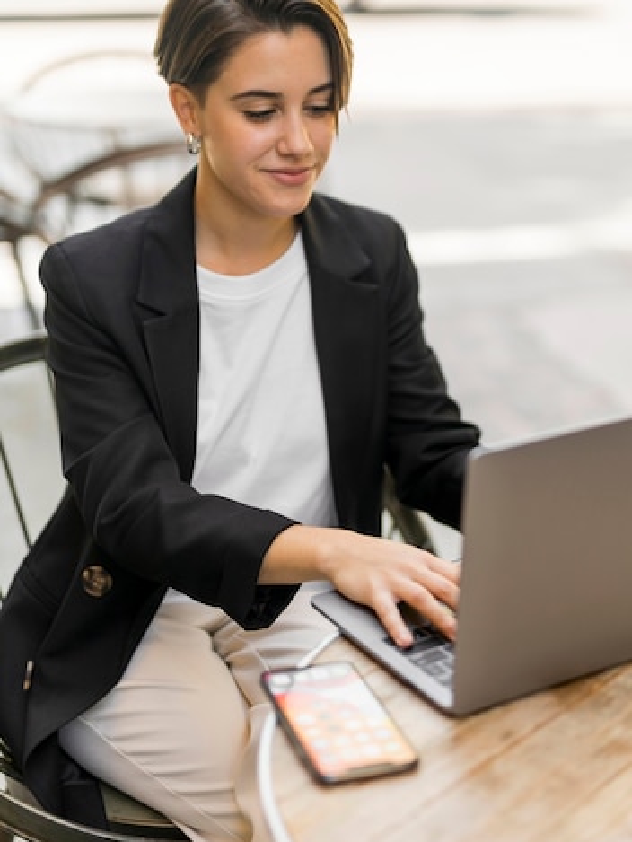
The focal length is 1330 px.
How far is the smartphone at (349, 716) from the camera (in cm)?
112.6
